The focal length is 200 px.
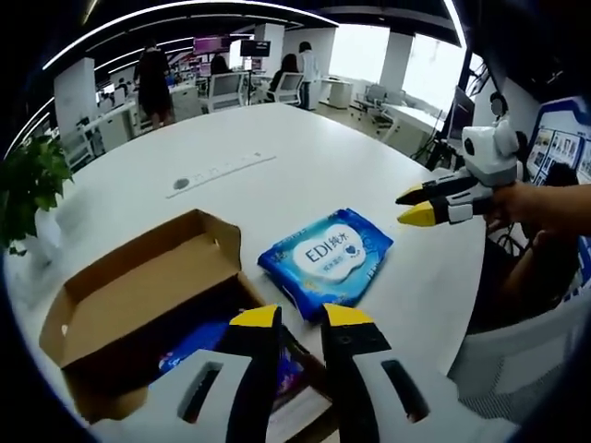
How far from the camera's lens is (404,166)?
0.560 metres

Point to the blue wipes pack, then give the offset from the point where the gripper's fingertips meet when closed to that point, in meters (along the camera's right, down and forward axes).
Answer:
(325,260), offset (0.032, 0.000, 0.119)

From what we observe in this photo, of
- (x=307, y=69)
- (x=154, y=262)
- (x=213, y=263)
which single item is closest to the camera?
(x=213, y=263)

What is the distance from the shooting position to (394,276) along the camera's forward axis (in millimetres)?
275

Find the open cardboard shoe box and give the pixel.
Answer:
[138, 305]

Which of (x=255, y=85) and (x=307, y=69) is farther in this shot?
(x=255, y=85)

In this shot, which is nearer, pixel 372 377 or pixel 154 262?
pixel 372 377

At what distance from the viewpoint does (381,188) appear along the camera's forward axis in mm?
443

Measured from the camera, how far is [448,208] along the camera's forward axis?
0.567 ft

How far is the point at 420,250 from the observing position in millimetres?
317

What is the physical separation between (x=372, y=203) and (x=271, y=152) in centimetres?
29.7

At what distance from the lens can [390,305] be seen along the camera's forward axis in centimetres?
24.0

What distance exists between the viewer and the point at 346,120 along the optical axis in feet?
11.875

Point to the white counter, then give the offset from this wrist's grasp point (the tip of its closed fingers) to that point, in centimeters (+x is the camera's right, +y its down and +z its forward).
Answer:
[277, 157], offset (-6.2, -21.5, 36.7)

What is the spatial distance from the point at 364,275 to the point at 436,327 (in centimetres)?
15.4

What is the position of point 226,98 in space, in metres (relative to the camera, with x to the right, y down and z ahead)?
(-0.965, -1.560, 2.012)

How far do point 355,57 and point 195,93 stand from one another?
4157 millimetres

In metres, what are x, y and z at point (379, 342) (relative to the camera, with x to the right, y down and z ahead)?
(0.033, 0.052, 0.067)

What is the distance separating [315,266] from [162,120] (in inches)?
112.38

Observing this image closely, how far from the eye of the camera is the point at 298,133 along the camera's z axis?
63.8 centimetres
